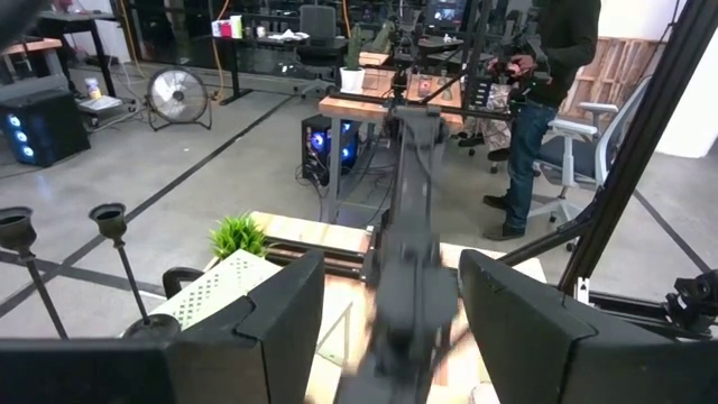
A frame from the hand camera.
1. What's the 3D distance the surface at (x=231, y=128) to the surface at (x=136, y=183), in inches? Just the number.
50.2
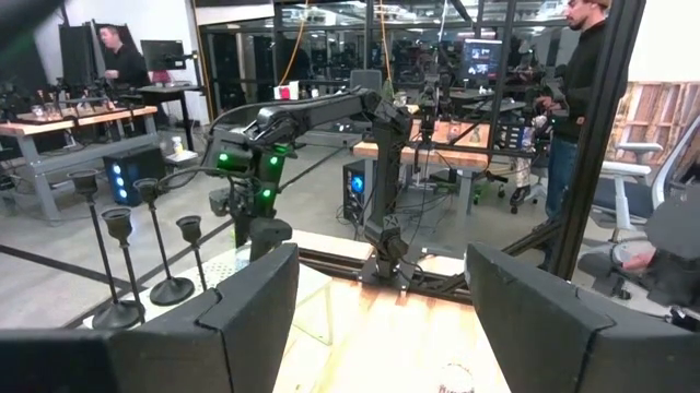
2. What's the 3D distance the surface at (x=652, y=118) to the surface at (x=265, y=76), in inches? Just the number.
160.6
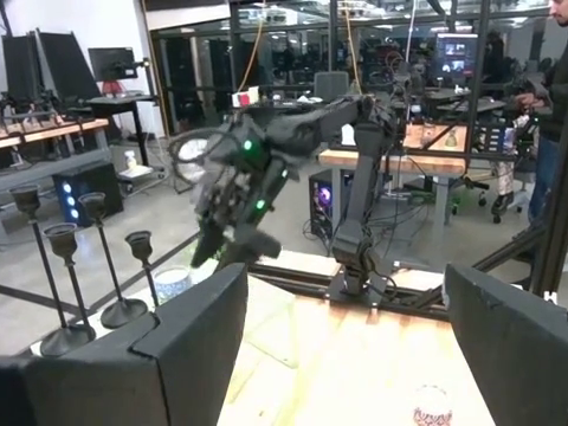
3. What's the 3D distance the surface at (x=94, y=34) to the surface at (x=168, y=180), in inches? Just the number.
63.9
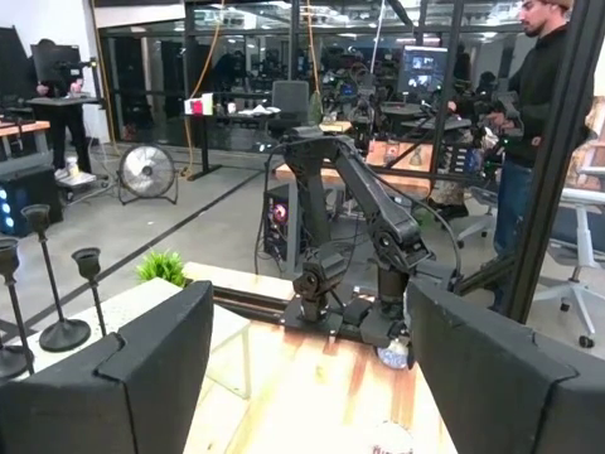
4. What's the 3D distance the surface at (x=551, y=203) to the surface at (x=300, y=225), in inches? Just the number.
69.9
